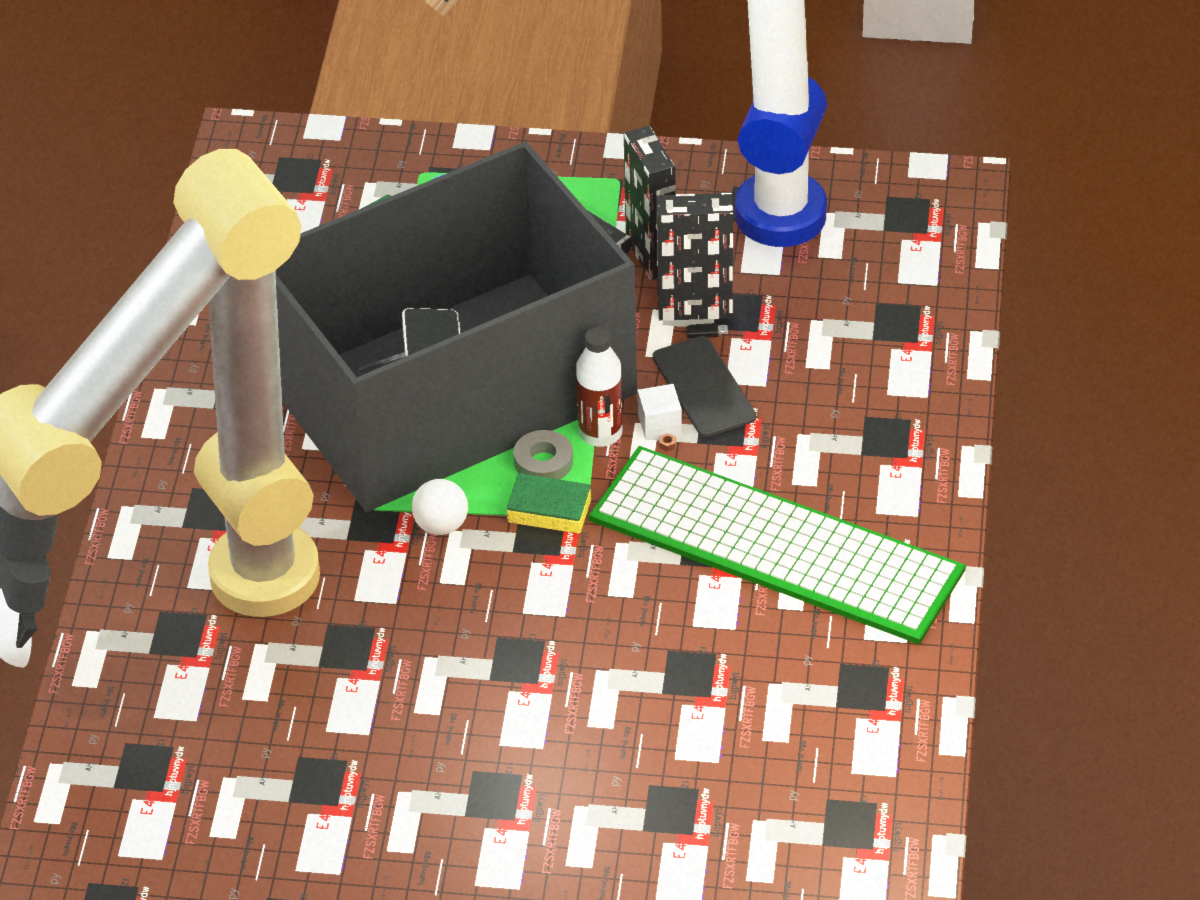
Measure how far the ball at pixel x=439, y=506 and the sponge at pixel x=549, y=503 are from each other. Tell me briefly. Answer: About 0.4 ft.
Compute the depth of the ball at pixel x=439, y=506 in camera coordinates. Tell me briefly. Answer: I'd say 14.9 ft.
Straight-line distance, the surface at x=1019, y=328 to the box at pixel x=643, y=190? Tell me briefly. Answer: Around 4.8 ft.
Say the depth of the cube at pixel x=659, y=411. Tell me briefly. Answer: 15.3 ft or so.
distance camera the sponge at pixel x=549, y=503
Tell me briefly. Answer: About 15.0 ft.
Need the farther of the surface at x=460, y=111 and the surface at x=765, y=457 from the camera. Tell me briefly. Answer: The surface at x=460, y=111, it's more distant.
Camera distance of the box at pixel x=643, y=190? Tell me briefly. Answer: Somewhere near 15.7 ft.
